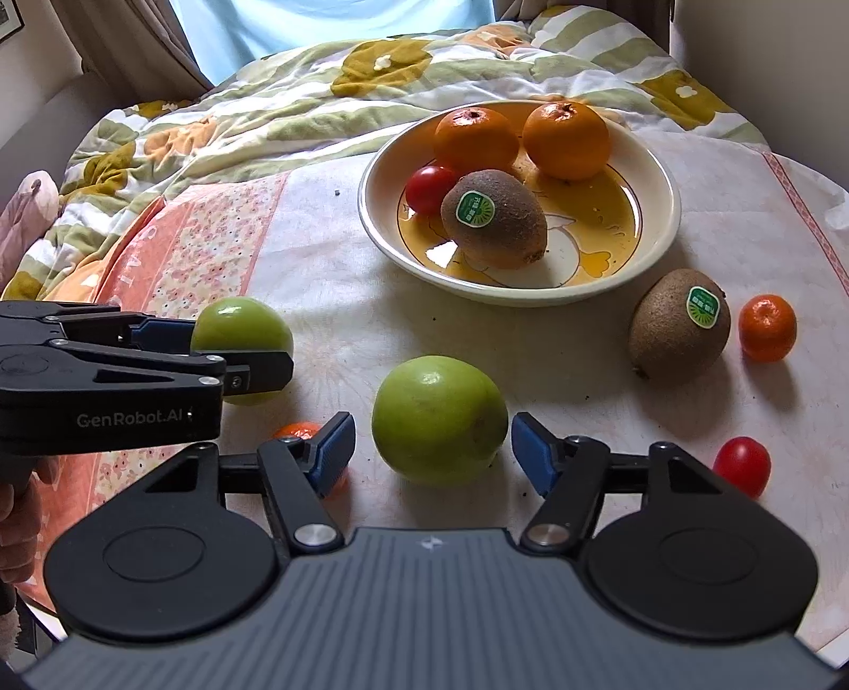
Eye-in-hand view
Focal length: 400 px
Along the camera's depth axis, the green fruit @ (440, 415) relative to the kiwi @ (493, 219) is closer.
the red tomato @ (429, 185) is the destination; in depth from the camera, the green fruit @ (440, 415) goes farther
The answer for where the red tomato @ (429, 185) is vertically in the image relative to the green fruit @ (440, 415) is up.
